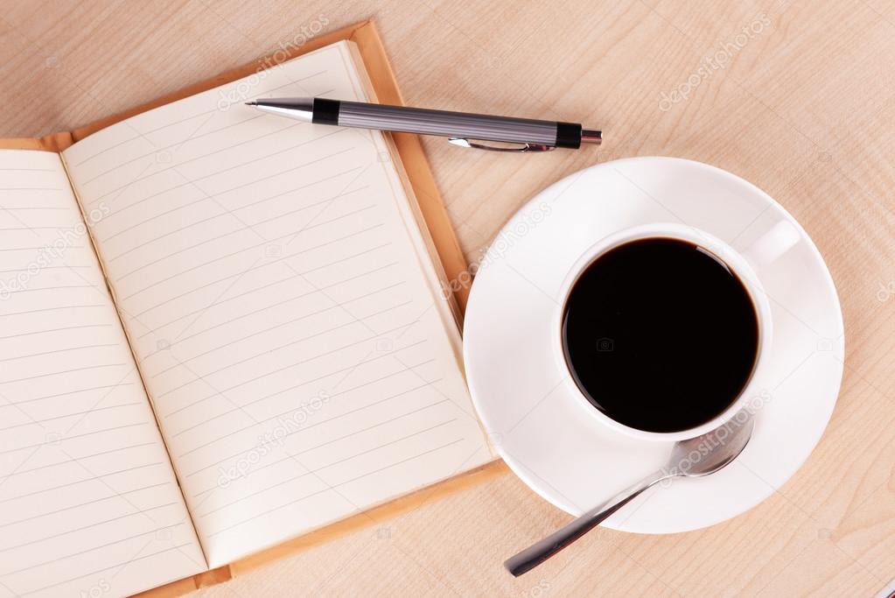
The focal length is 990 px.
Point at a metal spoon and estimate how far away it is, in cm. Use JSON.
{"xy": [675, 466], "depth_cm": 38.0}
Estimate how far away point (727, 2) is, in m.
0.42
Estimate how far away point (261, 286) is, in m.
0.41
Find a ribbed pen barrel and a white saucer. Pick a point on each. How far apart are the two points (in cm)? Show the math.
Ribbed pen barrel: at (445, 123), depth: about 40.8 cm
White saucer: at (547, 389), depth: about 38.7 cm
Gap in the image plane: about 11.4 cm
Depth gap = 40.8 - 38.7 = 2.1 cm
Total distance = sqrt(gap in the image plane^2 + depth gap^2) = sqrt(11.4^2 + 2.1^2) = 11.6 cm
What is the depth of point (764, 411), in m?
0.38
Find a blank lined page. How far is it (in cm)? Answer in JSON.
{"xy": [279, 307], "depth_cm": 41.1}
